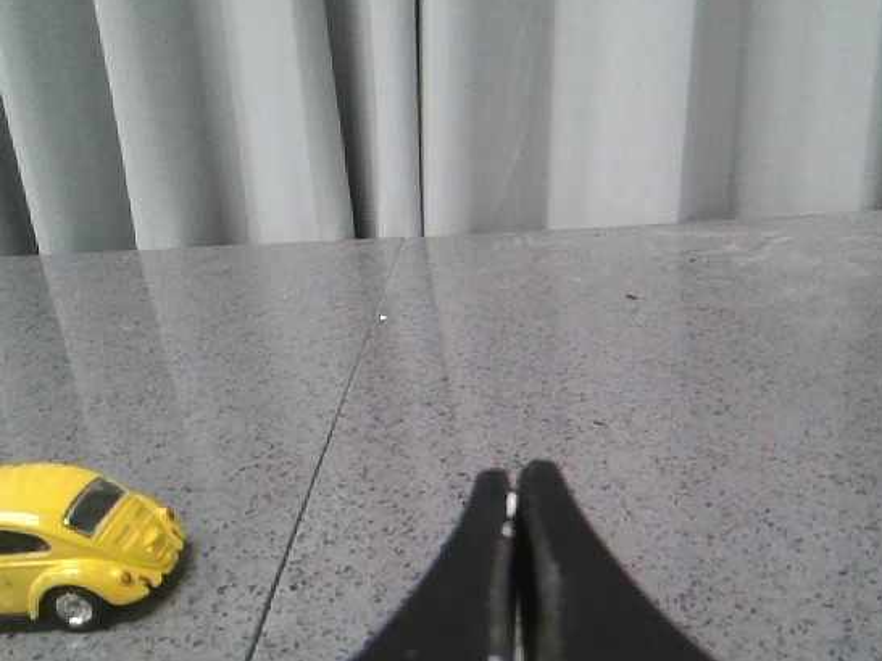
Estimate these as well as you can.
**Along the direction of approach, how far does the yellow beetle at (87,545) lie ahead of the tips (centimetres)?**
approx. 10.8 cm

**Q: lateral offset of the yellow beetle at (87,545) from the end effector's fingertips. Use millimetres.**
left: 135 mm

